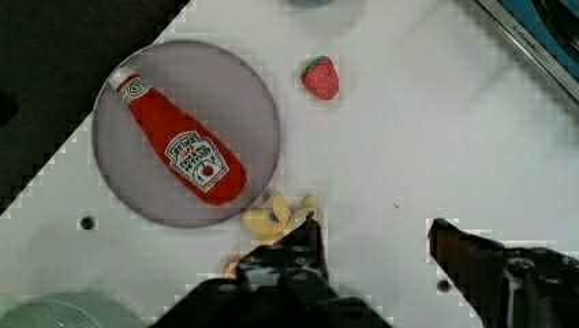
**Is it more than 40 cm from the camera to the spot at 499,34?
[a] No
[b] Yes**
b

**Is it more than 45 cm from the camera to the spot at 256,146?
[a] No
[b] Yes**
b

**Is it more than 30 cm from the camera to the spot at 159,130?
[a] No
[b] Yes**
b

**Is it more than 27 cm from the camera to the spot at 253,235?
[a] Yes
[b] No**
a

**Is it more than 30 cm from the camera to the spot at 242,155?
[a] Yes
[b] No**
a

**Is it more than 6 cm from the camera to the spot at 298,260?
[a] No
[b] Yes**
b

